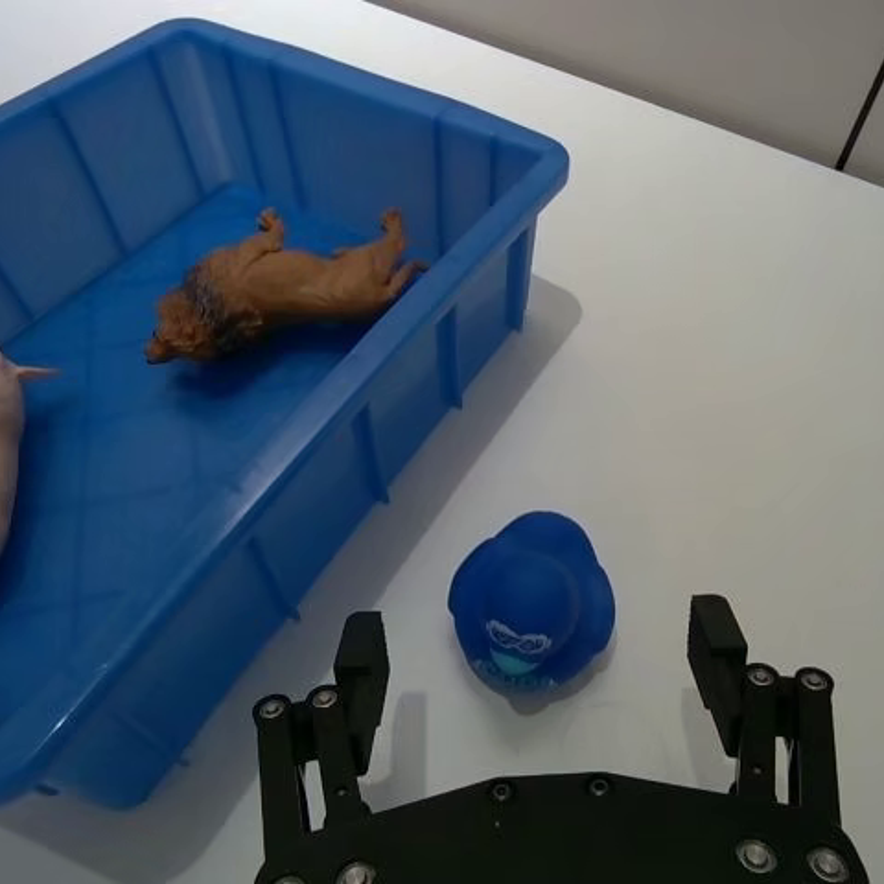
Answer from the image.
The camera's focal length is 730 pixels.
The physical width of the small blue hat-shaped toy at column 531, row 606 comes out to 4.6 cm.
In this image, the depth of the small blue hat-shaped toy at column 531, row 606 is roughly 18.2 cm.
